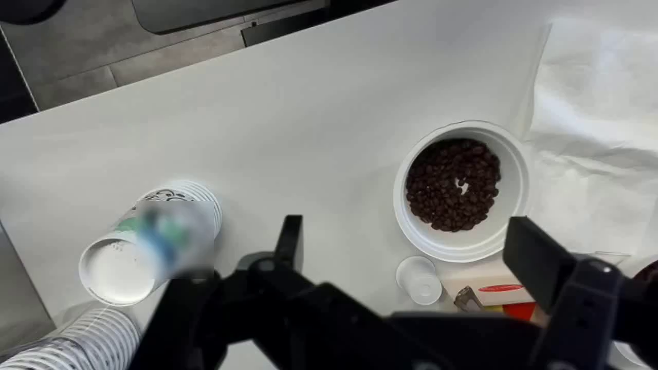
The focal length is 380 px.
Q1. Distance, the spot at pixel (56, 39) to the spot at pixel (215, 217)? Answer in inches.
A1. 41.6 inches

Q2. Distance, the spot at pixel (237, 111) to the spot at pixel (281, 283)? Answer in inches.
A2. 13.7 inches

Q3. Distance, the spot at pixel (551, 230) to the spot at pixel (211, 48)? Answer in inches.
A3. 40.3 inches

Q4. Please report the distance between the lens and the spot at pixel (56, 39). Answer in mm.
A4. 1100 millimeters

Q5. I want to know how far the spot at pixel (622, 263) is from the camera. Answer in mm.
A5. 478 millimeters

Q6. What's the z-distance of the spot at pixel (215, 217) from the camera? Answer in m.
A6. 0.426 meters

